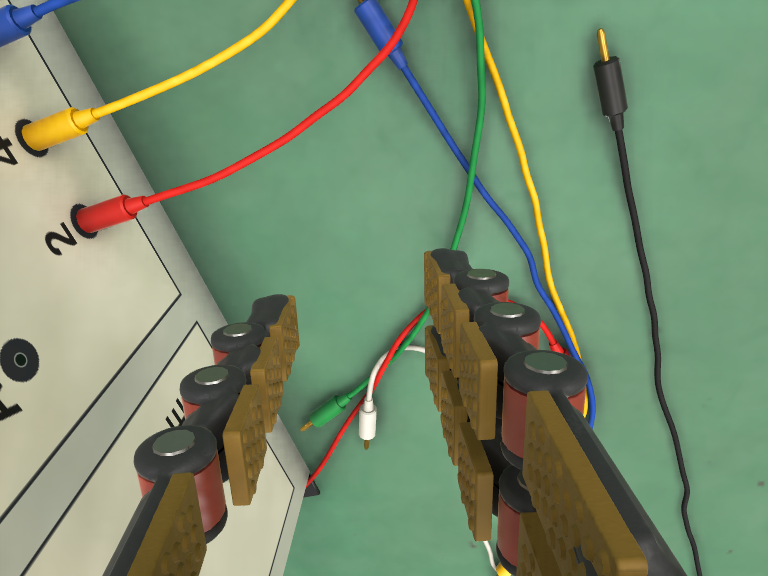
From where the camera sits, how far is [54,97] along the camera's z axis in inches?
11.50

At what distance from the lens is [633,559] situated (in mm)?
62

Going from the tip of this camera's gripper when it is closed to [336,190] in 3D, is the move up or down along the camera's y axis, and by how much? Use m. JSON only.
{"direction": "up", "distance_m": 0.076}

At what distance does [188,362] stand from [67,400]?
0.314 feet

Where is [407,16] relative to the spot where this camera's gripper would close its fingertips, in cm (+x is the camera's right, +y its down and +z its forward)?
(1.8, -14.3, 9.5)

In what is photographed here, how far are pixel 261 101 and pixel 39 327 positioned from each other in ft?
0.544

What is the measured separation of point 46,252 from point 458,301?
0.708 ft

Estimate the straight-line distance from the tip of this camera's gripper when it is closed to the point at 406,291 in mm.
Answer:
209

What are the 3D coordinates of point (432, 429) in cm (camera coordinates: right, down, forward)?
(3.7, 10.9, 43.3)

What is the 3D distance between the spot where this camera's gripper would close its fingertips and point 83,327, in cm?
17.3

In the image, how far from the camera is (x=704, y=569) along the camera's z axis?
1.592 ft

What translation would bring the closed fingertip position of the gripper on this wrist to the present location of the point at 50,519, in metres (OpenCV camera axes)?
(-0.129, 0.078, 0.062)

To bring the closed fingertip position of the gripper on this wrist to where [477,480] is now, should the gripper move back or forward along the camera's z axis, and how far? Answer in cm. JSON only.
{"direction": "back", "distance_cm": 5.1}

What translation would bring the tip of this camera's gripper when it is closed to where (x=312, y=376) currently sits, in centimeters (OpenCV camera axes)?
(-4.6, 4.9, 25.0)

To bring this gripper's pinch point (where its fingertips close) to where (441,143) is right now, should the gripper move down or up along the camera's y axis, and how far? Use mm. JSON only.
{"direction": "up", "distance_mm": 100}

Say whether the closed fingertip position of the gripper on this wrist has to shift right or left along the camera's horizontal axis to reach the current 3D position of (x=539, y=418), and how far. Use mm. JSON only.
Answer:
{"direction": "right", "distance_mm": 32}

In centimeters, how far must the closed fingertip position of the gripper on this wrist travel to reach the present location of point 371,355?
23.8

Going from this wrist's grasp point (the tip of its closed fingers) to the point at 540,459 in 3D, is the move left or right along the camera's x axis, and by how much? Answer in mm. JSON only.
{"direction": "right", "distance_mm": 32}

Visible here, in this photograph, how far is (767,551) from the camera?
0.468m

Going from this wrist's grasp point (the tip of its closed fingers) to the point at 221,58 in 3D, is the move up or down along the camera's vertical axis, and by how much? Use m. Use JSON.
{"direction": "up", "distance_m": 0.122}
